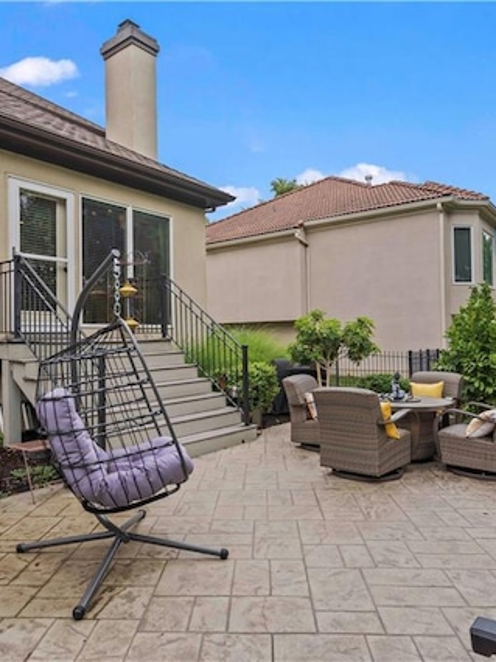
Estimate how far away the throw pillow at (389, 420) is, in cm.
468.9
